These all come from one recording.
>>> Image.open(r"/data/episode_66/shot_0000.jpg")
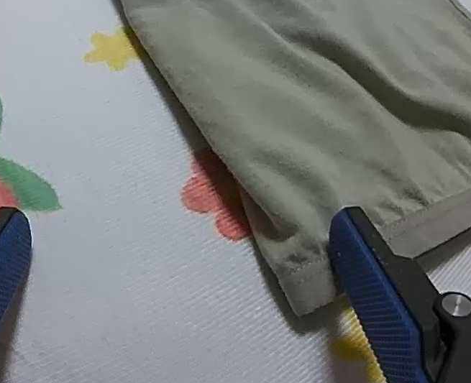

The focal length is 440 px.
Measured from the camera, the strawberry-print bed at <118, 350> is 4.2 inches away.
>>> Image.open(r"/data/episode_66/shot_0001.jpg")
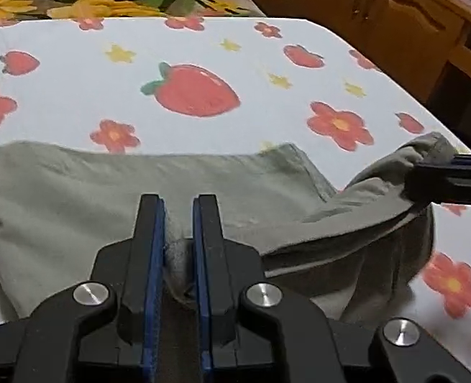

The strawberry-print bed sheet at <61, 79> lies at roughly 12.4 inches from the camera.
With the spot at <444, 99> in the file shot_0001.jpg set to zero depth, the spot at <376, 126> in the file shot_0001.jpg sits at -40.2 inches.
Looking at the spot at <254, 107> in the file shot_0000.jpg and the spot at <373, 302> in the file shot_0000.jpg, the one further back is the spot at <254, 107> in the file shot_0000.jpg.
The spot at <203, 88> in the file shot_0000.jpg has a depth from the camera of 5.7 inches.
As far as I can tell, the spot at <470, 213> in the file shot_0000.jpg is 5.7 inches from the camera.
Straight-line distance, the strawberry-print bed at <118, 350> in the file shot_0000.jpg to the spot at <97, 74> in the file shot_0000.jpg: 3.9 inches.
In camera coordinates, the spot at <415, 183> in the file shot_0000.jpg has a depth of 5.7 inches.
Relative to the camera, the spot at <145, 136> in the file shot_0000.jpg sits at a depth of 5.7 inches.
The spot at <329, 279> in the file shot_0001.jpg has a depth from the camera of 6.6 inches.
